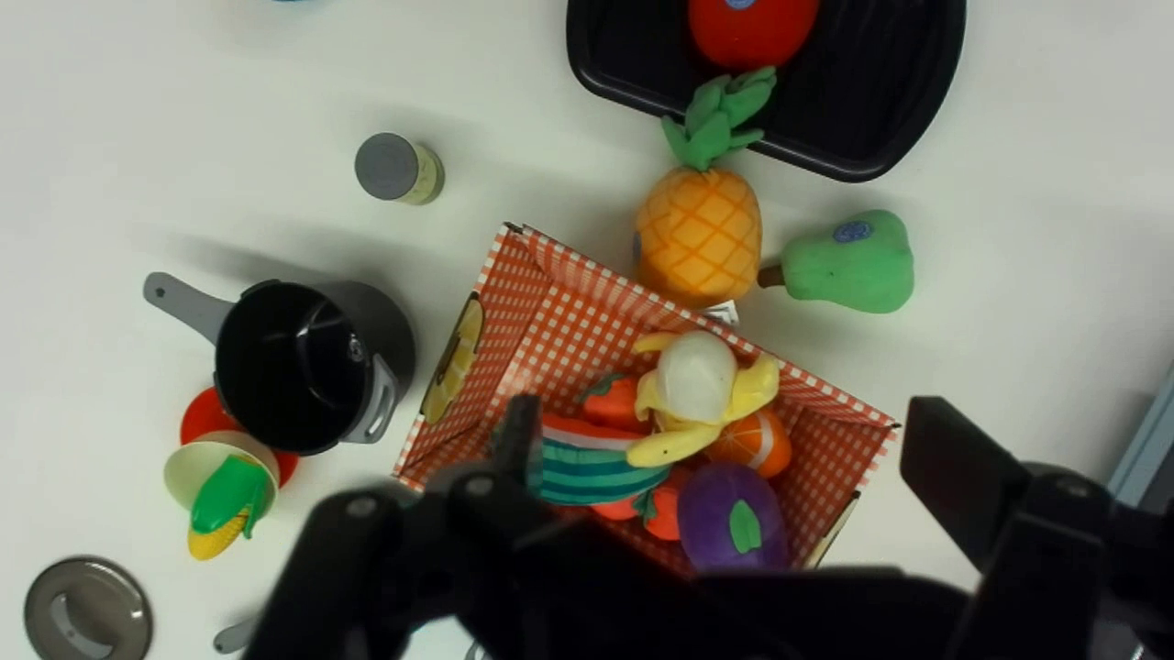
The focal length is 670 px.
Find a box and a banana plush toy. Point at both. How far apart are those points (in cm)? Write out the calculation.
Box: at (569, 313), depth ≈ 49.3 cm
Banana plush toy: at (699, 392), depth ≈ 38.9 cm
Difference across the image ≈ 9.3 cm
Depth difference = 49.3 − 38.9 = 10.4 cm
Distance = √(difference across the image² + depth difference²) = √(9.3² + 10.4²) = 14.0 cm
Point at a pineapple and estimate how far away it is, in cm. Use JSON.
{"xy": [699, 221], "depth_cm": 40.8}
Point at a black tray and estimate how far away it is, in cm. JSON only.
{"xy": [846, 117], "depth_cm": 46.0}
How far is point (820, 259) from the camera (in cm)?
43.8
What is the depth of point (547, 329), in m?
0.49
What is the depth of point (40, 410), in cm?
55.4
